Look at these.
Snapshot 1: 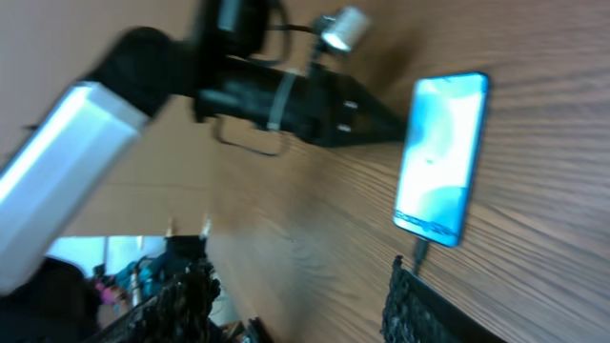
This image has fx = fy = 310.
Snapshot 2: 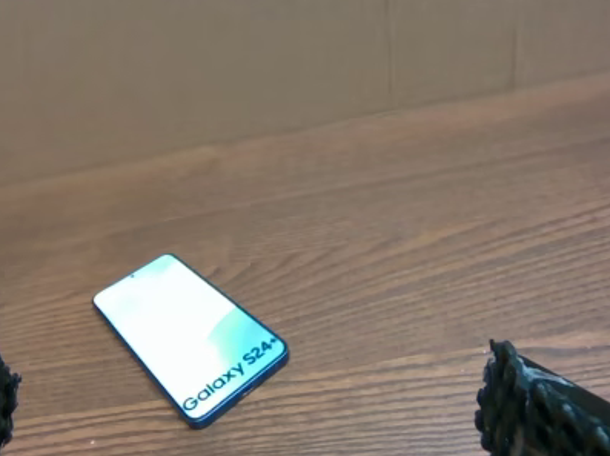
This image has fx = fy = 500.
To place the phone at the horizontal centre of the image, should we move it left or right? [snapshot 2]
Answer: right
